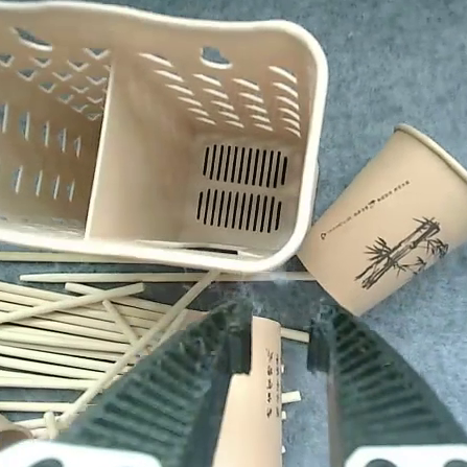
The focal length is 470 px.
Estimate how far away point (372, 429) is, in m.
0.082
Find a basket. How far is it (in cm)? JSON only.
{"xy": [142, 174], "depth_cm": 22.1}
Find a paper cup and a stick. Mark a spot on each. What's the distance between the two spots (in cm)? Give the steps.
Paper cup: at (412, 206), depth ~ 22.8 cm
Stick: at (136, 288), depth ~ 29.6 cm
Difference across the image ~ 16.2 cm
Depth difference = 29.6 - 22.8 = 6.8 cm
Distance = sqrt(difference across the image**2 + depth difference**2) = sqrt(16.2**2 + 6.8**2) = 17.6 cm
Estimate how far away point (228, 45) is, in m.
0.160
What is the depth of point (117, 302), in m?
0.298
